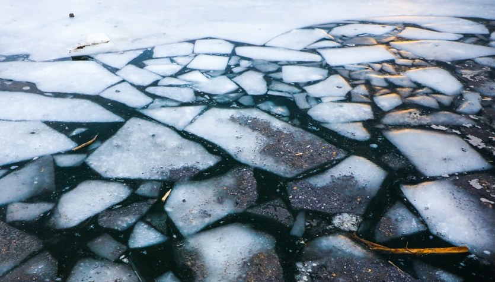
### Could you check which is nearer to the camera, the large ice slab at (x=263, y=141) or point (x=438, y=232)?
point (x=438, y=232)

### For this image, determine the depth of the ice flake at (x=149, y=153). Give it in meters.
2.09

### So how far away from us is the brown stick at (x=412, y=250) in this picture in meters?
1.64

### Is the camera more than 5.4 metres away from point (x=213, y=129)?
no

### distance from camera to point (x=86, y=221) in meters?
1.75

